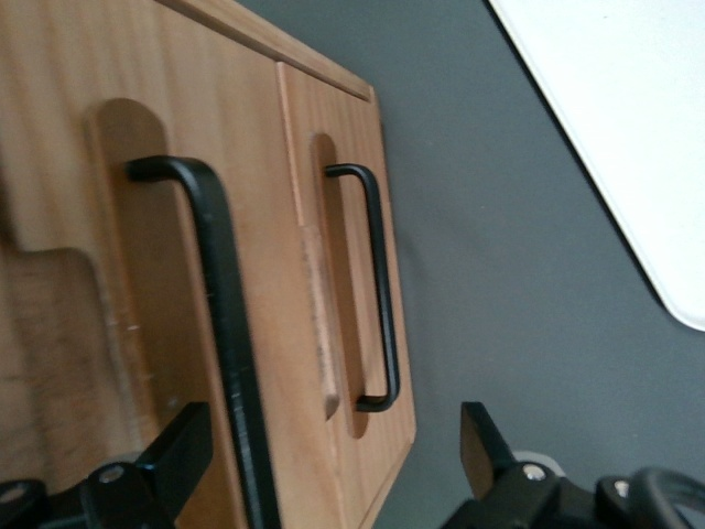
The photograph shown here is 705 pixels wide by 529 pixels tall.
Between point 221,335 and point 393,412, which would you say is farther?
point 393,412

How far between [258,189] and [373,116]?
21.0 centimetres

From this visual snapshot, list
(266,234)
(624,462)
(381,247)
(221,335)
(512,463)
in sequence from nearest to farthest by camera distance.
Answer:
(512,463)
(221,335)
(266,234)
(381,247)
(624,462)

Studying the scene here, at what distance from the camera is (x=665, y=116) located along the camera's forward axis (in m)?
0.313

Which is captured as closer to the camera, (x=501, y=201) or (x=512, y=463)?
(x=512, y=463)

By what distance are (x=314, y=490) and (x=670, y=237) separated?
1.042 feet

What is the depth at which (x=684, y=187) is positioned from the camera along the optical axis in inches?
12.46

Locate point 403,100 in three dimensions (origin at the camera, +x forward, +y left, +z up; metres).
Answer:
(0.393, -0.043, 0.153)

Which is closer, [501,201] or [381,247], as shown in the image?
[381,247]

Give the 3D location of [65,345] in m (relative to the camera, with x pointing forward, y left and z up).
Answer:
(0.128, 0.089, -0.024)

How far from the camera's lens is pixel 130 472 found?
0.333ft

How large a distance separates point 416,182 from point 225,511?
31.7cm

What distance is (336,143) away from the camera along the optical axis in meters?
0.313

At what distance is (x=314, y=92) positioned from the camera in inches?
11.49

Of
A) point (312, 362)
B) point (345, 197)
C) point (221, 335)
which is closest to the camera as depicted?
point (221, 335)

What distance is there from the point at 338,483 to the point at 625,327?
26.3 cm

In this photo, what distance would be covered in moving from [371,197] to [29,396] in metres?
0.218

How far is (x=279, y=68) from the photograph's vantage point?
0.837ft

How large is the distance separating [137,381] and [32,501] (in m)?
0.056

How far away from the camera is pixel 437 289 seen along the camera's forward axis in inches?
16.19

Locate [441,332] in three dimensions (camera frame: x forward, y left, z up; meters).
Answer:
(0.418, -0.082, -0.066)

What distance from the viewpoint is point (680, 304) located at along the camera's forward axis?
1.083ft

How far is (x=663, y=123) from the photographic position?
315mm
